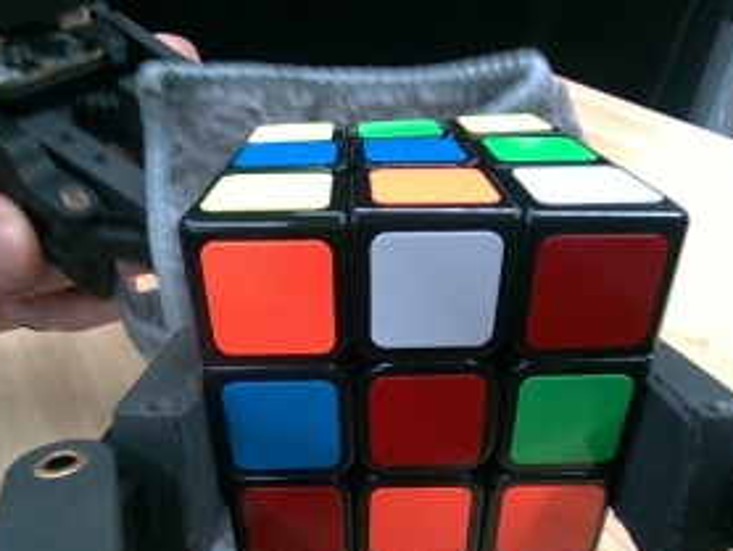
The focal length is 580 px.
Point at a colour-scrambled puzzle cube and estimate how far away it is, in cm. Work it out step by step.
Location: (433, 257)
Edges: (199, 336), (655, 336)
Apparent size = 655 − 199 = 456 px
Physical size ≈ 6.0 cm
Distance from the camera = focal length × physical size ÷ apparent size = 580 × 6.0 ÷ 456 = 7.6 cm
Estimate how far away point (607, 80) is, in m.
1.313
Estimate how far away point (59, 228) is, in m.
0.128
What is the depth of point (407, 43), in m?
1.242
